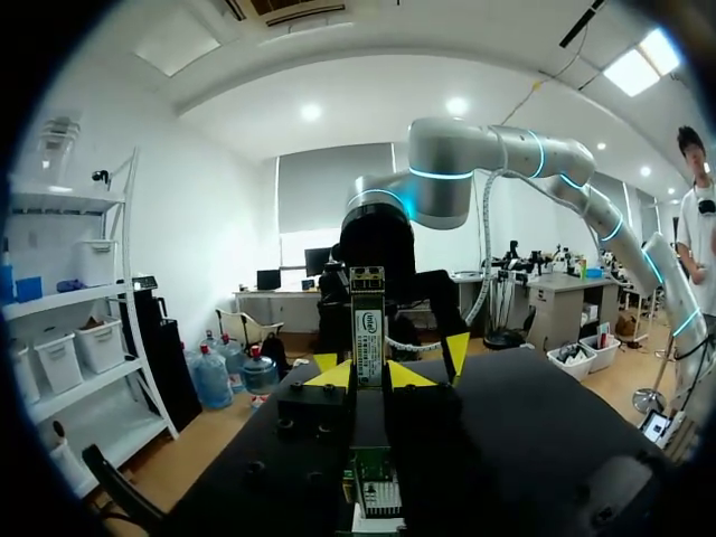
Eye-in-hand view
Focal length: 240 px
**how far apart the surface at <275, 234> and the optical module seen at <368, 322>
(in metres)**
approx. 3.329 metres

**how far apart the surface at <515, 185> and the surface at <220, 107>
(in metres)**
approx. 3.619 metres

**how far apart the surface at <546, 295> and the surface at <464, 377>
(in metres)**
approx. 1.585 metres

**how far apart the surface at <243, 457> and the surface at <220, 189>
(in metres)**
approx. 2.761 metres

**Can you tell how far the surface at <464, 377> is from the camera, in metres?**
approx. 0.474 metres

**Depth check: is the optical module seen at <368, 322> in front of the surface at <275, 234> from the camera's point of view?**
yes

